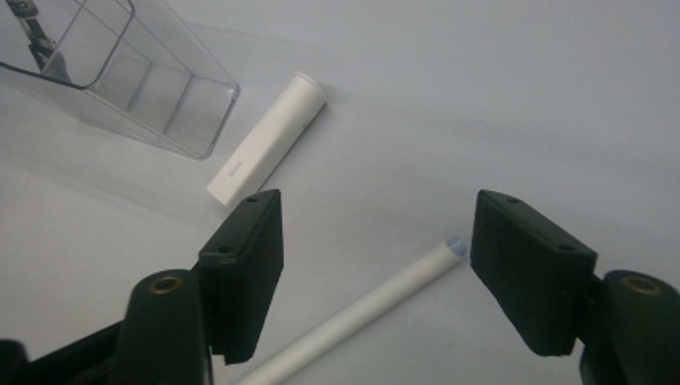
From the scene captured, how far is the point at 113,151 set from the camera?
0.25 m

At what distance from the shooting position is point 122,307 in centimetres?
21.3

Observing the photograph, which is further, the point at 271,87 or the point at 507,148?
the point at 271,87

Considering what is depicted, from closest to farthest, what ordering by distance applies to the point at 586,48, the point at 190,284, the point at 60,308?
the point at 190,284 < the point at 586,48 < the point at 60,308

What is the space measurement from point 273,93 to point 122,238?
0.452ft

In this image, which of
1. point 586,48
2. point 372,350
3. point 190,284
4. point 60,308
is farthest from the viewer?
point 60,308

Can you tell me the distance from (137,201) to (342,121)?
148 millimetres

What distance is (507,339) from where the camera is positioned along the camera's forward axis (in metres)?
0.16

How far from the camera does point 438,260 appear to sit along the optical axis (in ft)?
0.57

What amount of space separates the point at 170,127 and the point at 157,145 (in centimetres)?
4.1

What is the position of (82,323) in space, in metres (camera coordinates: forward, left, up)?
(0.216, 0.161, -0.082)

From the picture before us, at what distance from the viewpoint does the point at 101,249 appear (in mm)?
228

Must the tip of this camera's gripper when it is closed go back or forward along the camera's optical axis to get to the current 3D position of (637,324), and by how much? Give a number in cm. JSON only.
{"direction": "back", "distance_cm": 6.0}

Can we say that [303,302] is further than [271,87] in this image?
No

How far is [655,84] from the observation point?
0.601ft

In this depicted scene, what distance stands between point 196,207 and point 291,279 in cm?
8.0

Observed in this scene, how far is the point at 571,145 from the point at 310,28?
0.18 m

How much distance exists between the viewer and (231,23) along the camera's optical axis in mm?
261

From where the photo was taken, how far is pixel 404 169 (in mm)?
200

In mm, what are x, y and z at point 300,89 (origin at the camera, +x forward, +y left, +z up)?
(203, 23, 60)

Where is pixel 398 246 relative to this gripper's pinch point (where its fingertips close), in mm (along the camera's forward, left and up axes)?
(76, -23, -23)

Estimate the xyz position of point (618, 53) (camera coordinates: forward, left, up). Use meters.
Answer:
(0.192, -0.154, 0.077)

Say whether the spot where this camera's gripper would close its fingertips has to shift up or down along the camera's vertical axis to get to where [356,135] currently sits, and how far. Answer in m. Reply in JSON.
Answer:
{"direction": "up", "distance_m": 0.041}

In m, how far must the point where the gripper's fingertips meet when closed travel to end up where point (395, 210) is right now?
0.09

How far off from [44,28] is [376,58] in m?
0.20

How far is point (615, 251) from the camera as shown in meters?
0.16
